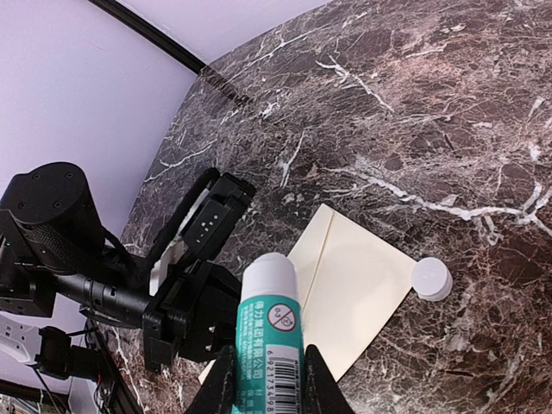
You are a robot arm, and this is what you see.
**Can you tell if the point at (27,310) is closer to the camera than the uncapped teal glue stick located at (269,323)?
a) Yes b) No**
b

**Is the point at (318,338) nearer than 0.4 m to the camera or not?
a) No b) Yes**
b

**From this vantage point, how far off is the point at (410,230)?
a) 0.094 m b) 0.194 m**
b

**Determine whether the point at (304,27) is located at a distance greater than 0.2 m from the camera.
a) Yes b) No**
a

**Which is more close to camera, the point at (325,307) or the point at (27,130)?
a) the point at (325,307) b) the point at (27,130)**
a

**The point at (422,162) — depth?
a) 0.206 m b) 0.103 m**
a

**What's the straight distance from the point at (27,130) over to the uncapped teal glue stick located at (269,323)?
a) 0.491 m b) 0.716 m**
b

